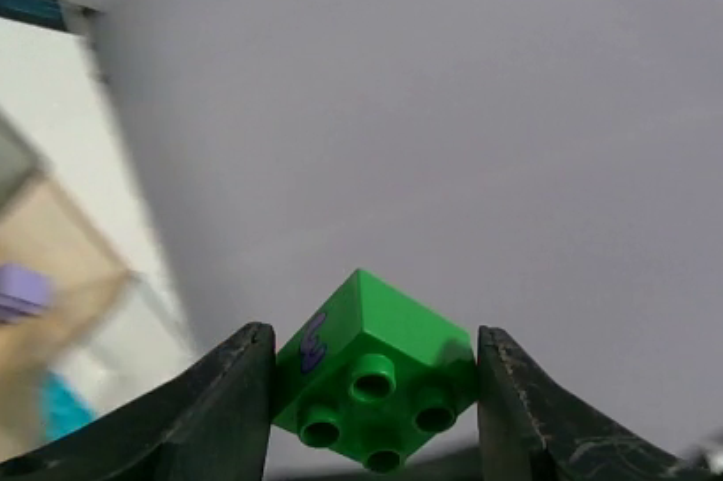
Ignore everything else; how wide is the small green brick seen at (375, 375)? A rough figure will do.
4cm
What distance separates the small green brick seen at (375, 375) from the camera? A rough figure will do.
12cm
